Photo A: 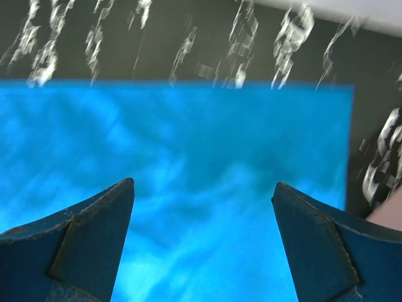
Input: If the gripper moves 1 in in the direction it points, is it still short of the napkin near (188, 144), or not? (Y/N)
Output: Y
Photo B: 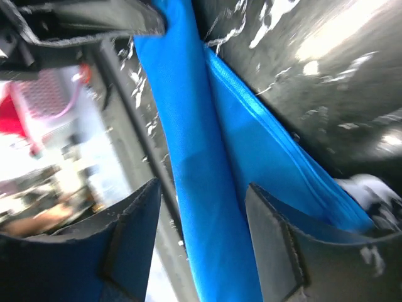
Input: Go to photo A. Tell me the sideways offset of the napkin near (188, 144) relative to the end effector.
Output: left 0.4 in
